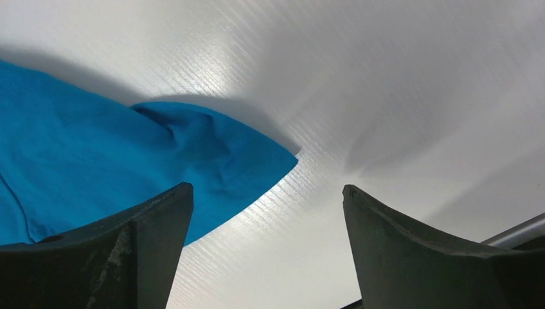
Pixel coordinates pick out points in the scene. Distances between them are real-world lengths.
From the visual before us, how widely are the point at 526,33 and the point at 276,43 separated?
110 mm

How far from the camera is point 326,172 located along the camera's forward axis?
0.161 m

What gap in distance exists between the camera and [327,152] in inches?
6.12

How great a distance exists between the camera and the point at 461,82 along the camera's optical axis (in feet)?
0.435

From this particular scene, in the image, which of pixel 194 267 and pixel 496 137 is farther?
pixel 194 267

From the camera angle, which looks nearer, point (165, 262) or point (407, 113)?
point (165, 262)

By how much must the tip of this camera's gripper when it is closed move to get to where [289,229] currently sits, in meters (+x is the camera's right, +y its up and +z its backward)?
(0.014, -0.031, -0.034)

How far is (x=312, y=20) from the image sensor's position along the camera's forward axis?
0.127m

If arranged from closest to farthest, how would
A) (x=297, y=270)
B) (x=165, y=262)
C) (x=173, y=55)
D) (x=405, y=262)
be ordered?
(x=405, y=262)
(x=165, y=262)
(x=173, y=55)
(x=297, y=270)

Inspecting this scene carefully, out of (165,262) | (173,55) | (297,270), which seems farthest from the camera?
(297,270)

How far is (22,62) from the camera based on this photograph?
14.9 centimetres

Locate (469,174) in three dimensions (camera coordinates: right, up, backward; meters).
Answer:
(0.107, -0.012, -0.154)

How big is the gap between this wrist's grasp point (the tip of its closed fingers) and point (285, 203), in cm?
3.0

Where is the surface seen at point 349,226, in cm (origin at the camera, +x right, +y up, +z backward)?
(3.5, -3.6, -13.6)

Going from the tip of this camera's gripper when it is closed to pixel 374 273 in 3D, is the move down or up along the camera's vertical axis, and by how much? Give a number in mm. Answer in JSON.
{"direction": "down", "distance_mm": 24}

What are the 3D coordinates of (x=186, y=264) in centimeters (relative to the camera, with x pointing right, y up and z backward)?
(-6.8, -8.3, -20.7)

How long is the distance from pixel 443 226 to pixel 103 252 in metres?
0.179

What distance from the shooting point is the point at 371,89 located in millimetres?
138

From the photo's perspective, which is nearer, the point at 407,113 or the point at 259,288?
the point at 407,113

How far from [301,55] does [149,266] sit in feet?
0.361

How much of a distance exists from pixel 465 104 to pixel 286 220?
119 millimetres

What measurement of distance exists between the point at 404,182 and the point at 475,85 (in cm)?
6.0

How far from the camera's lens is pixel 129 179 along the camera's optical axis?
173mm

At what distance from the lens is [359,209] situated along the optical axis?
117mm

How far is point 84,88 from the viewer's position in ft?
0.498

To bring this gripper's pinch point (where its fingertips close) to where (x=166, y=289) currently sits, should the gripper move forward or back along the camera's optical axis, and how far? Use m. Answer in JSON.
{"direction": "back", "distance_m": 0.036}
